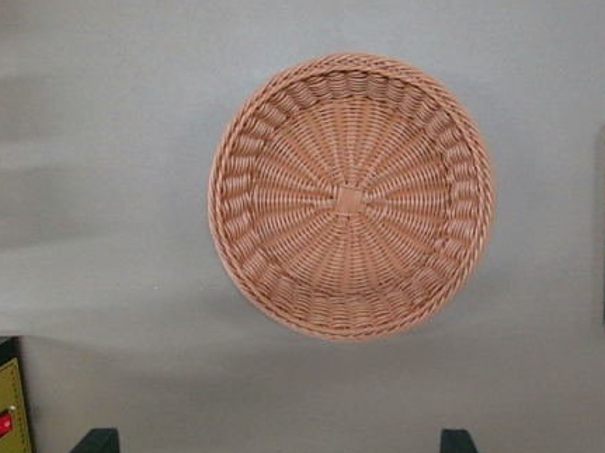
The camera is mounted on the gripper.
In the real world, how wide is the round reddish-brown basket seen at (x=351, y=185)?
(A) 0.467 meters
(B) 0.180 meters
(C) 0.753 meters
(D) 0.290 meters
D
What's the z-distance of the round reddish-brown basket seen at (x=351, y=185) from the camera?
(A) 0.058 meters
(B) 0.125 meters
(C) 0.273 meters
(D) 0.594 meters
D
